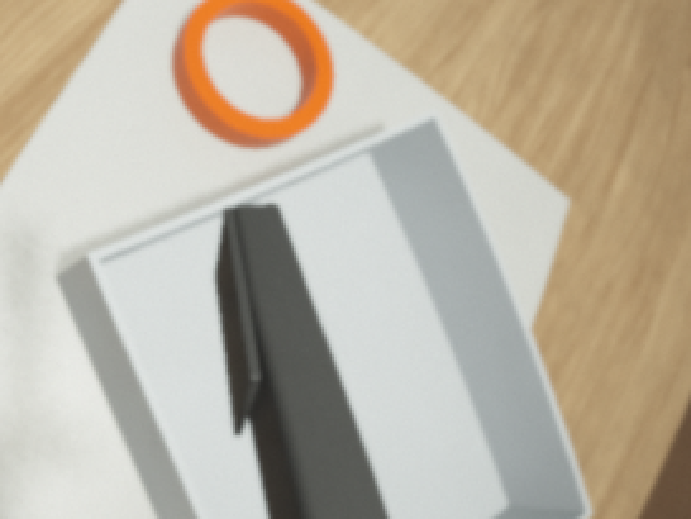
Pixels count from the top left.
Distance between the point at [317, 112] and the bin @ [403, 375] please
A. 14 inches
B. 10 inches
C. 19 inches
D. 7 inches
D
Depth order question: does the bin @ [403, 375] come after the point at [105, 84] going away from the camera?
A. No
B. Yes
B
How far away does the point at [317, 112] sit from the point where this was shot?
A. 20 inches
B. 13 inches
A
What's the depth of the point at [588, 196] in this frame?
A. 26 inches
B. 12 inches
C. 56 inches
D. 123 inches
A
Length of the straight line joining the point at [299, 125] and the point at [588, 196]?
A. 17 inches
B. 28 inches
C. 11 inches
C
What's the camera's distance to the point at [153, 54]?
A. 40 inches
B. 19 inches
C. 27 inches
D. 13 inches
B
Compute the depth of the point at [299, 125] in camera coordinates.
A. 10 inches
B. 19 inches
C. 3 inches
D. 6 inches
B
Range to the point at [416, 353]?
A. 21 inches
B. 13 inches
A
